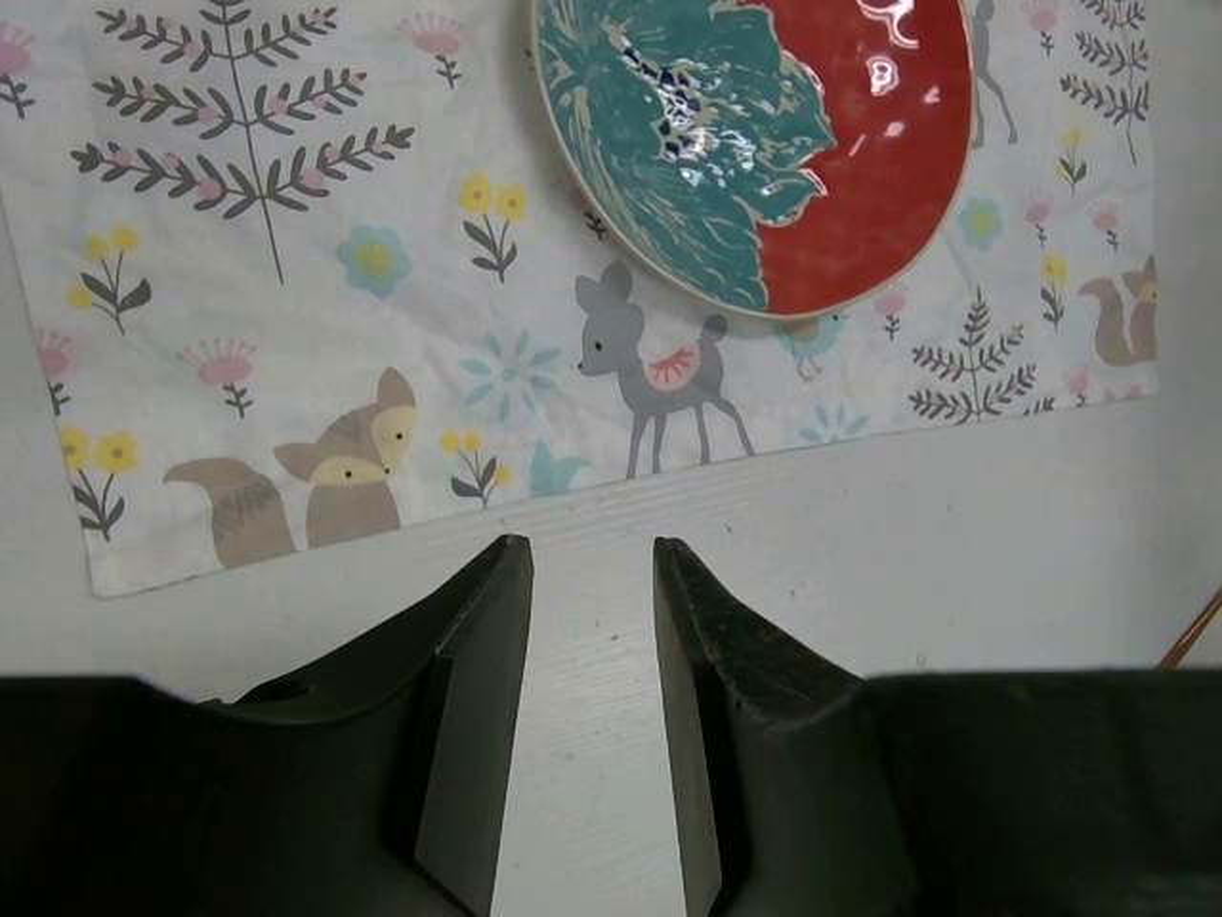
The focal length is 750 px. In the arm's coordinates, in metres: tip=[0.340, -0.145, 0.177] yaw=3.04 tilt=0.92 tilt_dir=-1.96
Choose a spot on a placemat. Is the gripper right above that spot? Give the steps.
Placemat: at (251, 344)
Spot straight below the gripper: (463, 500)
Gap right in the image: about -0.076 m
Gap up in the image: about 0.060 m
Image right, in the arm's axes = (cos(yaw), sin(yaw)) = (cos(3.04), sin(3.04)) = (-0.995, 0.101)
Image up, in the arm's axes = (-sin(yaw), cos(yaw)) = (-0.101, -0.995)
Move = gap right * image right + gap up * image up = -0.076 * (-0.995, 0.101) + 0.060 * (-0.101, -0.995) = (0.070, -0.067) m
New position = tip + move = (0.340, -0.145) + (0.070, -0.067) = (0.410, -0.212) m
Length of the move = sqrt(0.070^2 + (-0.067)^2) = 0.097 m
Lined up (within 0.02 m)? 0.097 >= 0.02, so no
